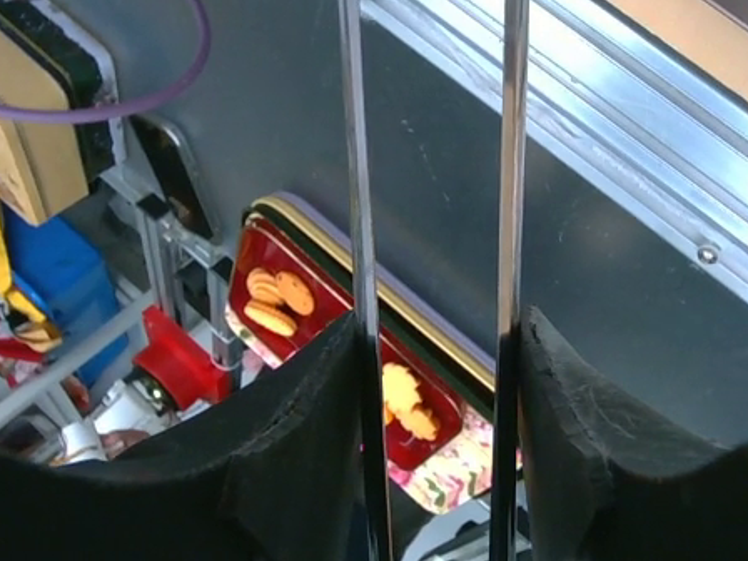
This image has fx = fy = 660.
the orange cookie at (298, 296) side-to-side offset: 14cm left
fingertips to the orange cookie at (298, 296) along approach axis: 24cm
